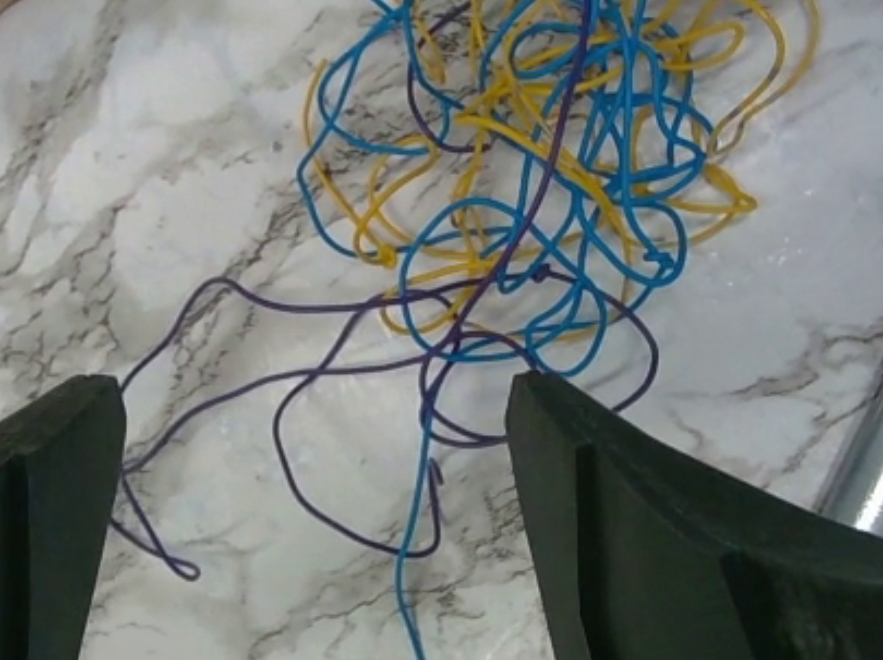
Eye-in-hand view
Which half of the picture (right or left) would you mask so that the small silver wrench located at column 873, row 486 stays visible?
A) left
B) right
A)
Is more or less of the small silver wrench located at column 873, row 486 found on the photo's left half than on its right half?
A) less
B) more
A)
